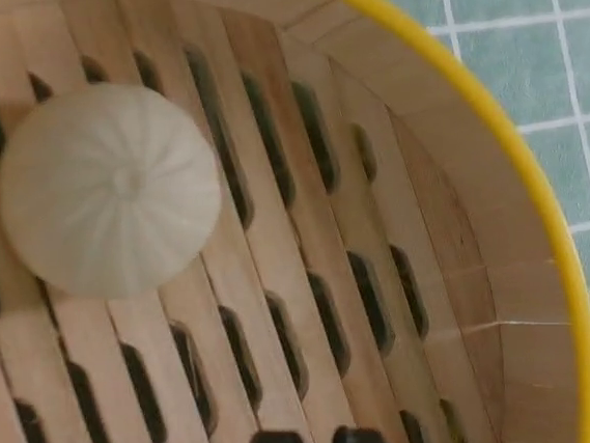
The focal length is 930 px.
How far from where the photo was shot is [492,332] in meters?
0.284

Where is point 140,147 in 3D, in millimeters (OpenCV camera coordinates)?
(-36, -17, 220)

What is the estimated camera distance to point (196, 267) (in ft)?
0.824

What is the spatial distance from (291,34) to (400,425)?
0.117 m

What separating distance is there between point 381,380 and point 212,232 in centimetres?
7.5

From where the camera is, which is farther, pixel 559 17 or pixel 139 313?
pixel 559 17

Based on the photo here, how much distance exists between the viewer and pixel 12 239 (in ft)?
0.728

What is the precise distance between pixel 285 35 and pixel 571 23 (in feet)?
0.410

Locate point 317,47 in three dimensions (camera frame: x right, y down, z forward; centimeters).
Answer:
(0.6, -4.9, 26.7)

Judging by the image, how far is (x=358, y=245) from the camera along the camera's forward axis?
0.275 metres

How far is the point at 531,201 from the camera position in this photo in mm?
260

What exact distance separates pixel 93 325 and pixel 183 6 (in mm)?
89

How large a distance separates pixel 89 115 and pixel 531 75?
17.0cm

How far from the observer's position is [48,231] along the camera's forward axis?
0.717 ft

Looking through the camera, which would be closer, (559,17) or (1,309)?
(1,309)

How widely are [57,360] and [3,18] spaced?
0.085 metres

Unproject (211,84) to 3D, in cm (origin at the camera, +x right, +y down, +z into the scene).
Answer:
(-2.3, -3.8, 26.1)

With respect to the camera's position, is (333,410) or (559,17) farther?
(559,17)

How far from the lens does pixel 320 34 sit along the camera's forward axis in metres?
0.261

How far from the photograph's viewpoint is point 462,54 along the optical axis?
0.315 meters

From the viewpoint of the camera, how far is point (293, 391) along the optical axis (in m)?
0.259
